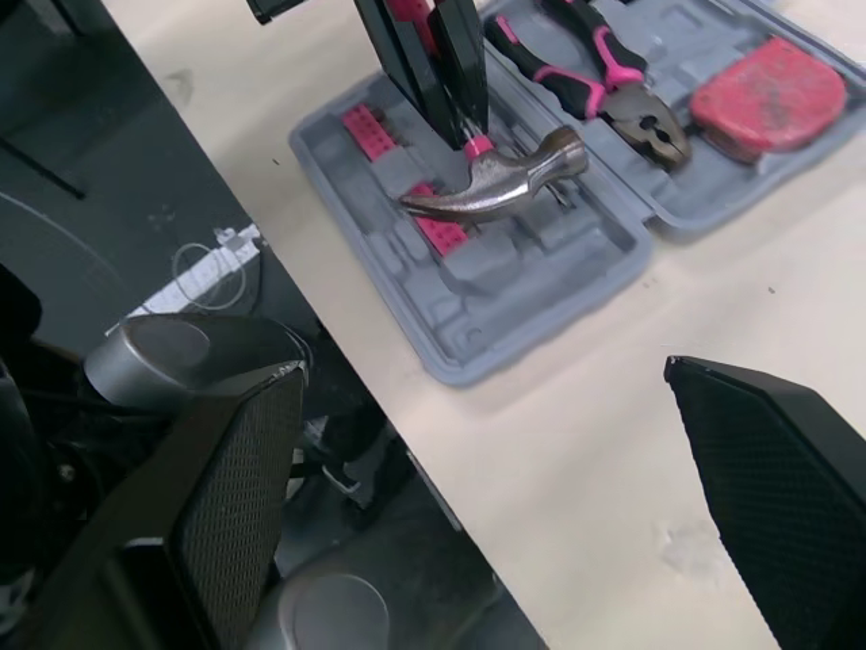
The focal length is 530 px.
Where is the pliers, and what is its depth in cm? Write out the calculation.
Pixel: (639, 115)
Opposite edges: (567, 110), (628, 49)
Size in the image = √((628 - 567)² + (110 - 49)²) = 86 px
Physical size ≈ 4.8 cm
Distance = focal length × physical size / size in the image = 530 × 4.8 / 86 = 29.6 cm
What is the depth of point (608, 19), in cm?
30.0
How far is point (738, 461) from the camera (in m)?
0.08
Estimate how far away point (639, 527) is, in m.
0.22
